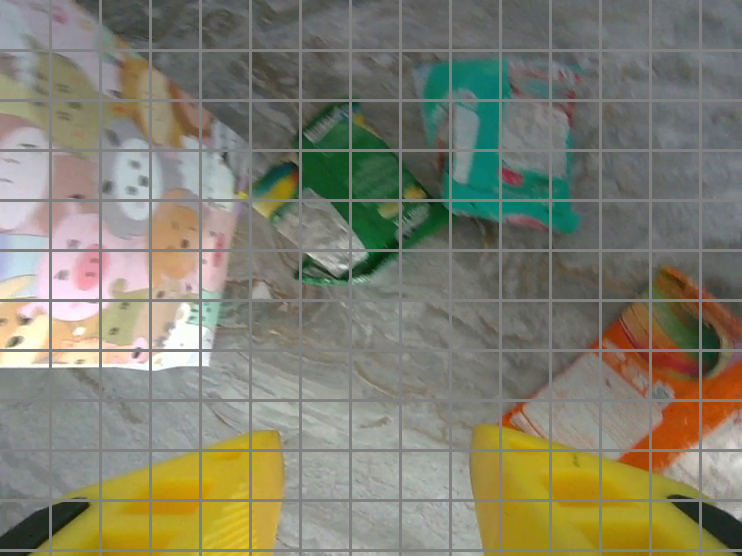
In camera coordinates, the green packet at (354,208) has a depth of 0.334 metres.
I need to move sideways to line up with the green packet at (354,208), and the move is 0.014 metres left.
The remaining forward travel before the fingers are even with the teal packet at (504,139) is 0.250 metres.
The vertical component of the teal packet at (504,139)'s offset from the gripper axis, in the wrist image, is 0.026 metres up.
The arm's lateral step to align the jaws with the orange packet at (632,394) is 0.159 metres right.
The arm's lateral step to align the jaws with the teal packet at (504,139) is 0.090 metres right.
